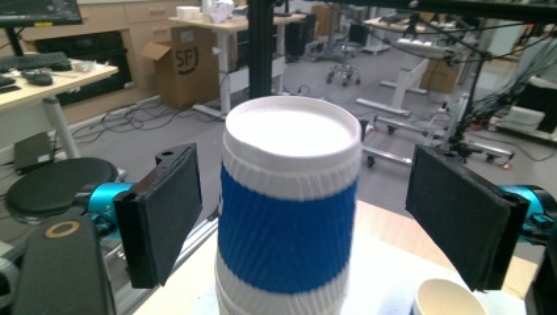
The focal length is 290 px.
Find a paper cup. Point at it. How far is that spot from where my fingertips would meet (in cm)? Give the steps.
Where the fingertips would meet: pixel (302, 176), depth ≈ 11.4 cm
Paper cup: pixel (443, 298), depth ≈ 34.6 cm
Ahead = object depth − fingertip depth = 34.6 − 11.4 = 23.2 cm
Right of the fingertips ≈ 19.2 cm
Down from the fingertips ≈ 16.6 cm
Distance = √(ahead² + right² + down²) = √(23.2² + 19.2² + 16.6²) = 34.4 cm
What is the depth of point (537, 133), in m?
2.229
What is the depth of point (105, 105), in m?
2.312
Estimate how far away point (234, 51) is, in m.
2.115
